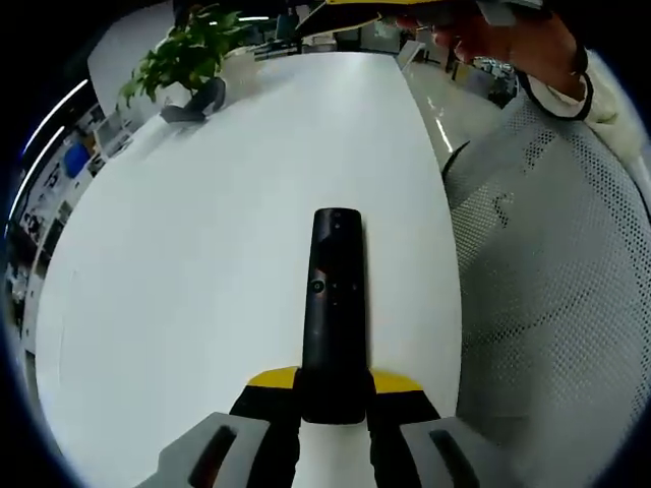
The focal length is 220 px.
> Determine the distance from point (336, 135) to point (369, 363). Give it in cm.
Going straight from point (336, 135) to point (369, 363) covers 25.9 centimeters.
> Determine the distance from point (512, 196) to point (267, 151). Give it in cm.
Going straight from point (512, 196) to point (267, 151) covers 27.1 centimeters.
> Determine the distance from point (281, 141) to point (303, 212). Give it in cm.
Going straight from point (281, 141) to point (303, 212) covers 13.8 centimeters.
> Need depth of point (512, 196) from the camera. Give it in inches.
From the viewpoint of this photo, point (512, 196) is 5.1 inches away.
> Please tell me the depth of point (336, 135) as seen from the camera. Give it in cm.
From the lens, point (336, 135) is about 24.7 centimeters away.
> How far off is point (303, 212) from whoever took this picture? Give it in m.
Point (303, 212) has a depth from the camera of 0.185 meters.
